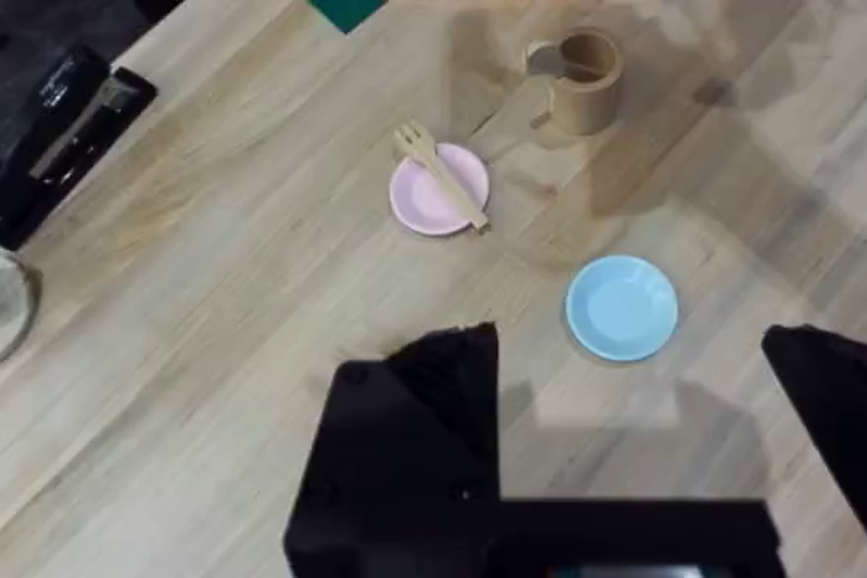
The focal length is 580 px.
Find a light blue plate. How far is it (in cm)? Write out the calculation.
Position in the image: (620, 302)
Endpoints: (565, 308), (676, 308)
Size in the image = 676 - 565 = 111 px
Physical size ≈ 7.9 cm
Distance from the camera = focal length × physical size / size in the image = 580 × 7.9 / 111 = 41.3 cm
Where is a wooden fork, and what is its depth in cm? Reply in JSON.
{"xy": [413, 137], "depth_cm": 46.9}
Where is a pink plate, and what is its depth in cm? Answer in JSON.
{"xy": [424, 209], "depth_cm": 46.6}
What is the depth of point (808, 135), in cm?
46.0
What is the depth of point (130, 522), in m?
0.416
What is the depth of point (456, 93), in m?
0.499
